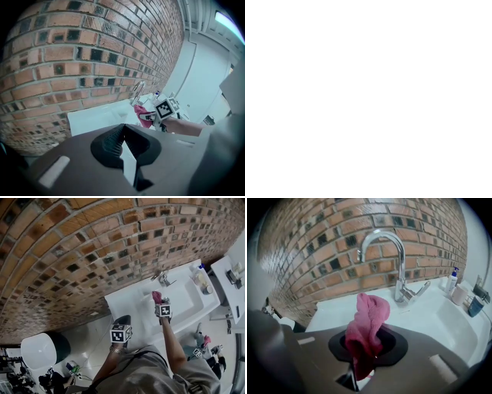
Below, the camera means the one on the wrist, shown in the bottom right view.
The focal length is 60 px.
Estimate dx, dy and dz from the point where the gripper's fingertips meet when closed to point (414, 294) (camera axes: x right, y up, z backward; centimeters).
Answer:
(15.2, 5.5, -5.2)

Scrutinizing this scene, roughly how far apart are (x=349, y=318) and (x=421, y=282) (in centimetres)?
42.6

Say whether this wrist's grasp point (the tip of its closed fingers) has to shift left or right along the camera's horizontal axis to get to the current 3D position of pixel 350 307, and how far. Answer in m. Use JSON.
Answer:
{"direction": "left", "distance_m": 0.088}

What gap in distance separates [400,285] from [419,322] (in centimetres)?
16.5

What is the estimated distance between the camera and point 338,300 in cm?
29.8

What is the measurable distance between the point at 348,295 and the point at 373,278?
6.35 inches

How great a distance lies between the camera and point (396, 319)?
201mm

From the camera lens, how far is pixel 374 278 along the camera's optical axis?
0.256 m

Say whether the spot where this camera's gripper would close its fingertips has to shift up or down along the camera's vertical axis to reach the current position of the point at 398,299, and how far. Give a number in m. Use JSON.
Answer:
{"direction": "up", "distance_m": 0.033}

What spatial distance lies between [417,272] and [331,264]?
413mm

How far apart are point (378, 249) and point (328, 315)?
0.392 metres

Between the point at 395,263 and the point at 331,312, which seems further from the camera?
the point at 331,312

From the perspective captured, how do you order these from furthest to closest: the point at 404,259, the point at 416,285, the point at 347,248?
the point at 416,285 > the point at 347,248 > the point at 404,259

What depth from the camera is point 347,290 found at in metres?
0.284

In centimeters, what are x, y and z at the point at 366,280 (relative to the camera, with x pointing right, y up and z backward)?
(-1.6, 6.9, -25.9)

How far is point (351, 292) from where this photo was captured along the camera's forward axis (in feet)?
0.956

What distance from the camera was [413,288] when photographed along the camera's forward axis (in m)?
0.262

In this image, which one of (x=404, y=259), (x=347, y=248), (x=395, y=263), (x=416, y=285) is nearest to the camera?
(x=404, y=259)

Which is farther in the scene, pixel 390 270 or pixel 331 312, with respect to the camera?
pixel 331 312

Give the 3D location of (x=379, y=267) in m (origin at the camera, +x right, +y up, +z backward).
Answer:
(0.040, 0.115, -0.229)

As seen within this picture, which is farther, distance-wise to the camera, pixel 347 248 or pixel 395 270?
pixel 395 270

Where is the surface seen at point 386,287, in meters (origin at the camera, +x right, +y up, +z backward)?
(0.083, 0.041, -0.284)

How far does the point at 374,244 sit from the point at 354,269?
0.128m

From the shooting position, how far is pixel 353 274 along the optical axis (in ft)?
0.784

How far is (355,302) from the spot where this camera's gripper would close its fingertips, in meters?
0.180

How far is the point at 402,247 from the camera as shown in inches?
4.83

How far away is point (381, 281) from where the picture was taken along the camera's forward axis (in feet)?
0.880
